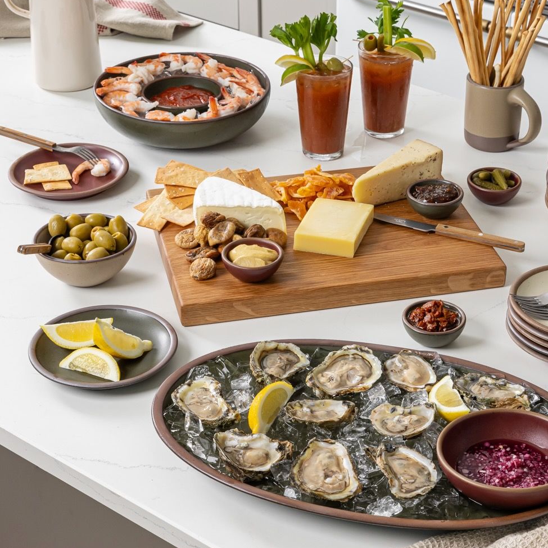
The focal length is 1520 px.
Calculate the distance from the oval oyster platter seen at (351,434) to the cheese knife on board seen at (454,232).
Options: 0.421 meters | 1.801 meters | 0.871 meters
0.421 meters
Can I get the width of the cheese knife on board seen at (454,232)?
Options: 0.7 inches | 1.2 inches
0.7 inches
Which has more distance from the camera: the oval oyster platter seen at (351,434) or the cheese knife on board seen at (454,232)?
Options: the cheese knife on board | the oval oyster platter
the cheese knife on board
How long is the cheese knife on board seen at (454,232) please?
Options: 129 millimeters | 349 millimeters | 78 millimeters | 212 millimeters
212 millimeters
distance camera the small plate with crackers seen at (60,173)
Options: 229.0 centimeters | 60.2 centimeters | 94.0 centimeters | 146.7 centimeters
229.0 centimeters
